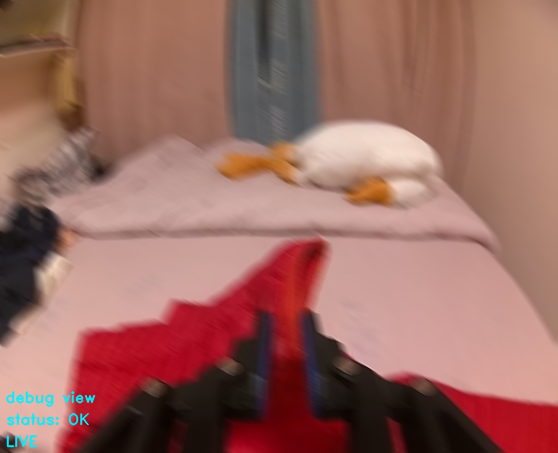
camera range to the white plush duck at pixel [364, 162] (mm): 656
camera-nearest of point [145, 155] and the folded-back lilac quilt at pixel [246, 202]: folded-back lilac quilt at pixel [246, 202]
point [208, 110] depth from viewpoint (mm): 1197
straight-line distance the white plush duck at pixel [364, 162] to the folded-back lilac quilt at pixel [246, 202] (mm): 343
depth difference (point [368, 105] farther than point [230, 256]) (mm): 547
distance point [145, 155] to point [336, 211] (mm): 1036
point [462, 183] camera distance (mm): 1158
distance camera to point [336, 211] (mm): 646
